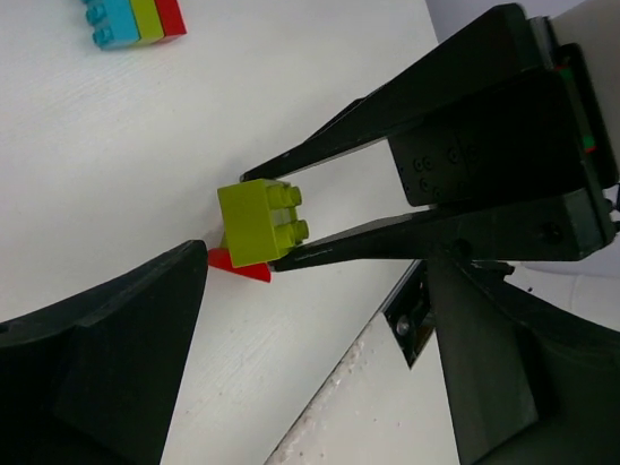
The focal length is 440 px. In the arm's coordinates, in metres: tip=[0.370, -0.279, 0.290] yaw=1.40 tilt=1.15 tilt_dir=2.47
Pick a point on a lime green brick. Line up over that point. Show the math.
Lime green brick: pixel (263, 227)
Where the gripper would land: (268, 247)
Error right in the picture ≈ -0.001 m
Error up in the picture ≈ 0.007 m
Picture right, in the arm's axes = (cos(yaw), sin(yaw)) = (cos(1.40), sin(1.40)) = (0.170, 0.985)
Picture up, in the arm's axes = (-sin(yaw), cos(yaw)) = (-0.985, 0.170)
Move = error right × picture right + error up × picture up = -0.001 × (0.170, 0.985) + 0.007 × (-0.985, 0.170) = (-0.007, 0.000) m
New position = tip + move = (0.370, -0.279) + (-0.007, 0.000) = (0.363, -0.279) m
Distance to move = √((-0.007)² + 0.000²) = 0.007 m
Lined up before the move (within 0.02 m)? 0.007 < 0.02, so yes
